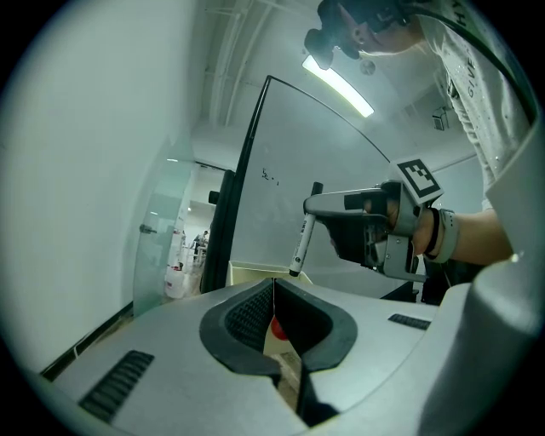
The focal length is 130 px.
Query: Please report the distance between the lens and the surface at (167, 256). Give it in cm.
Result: 161.2 centimetres.
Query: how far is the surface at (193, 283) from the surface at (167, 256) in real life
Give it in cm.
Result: 96.4 centimetres.
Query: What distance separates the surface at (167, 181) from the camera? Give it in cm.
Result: 141.8 centimetres.
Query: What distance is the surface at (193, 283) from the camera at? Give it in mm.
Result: 2220 millimetres.
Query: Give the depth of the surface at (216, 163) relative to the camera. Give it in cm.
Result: 223.7 centimetres.
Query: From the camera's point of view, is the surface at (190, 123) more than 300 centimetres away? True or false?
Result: False.
